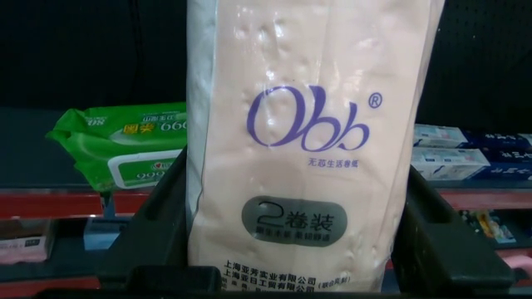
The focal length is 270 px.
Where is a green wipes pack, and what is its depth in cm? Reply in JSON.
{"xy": [125, 140], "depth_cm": 29.1}
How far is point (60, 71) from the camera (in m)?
0.506
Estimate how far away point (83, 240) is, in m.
0.679
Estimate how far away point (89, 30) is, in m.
0.492
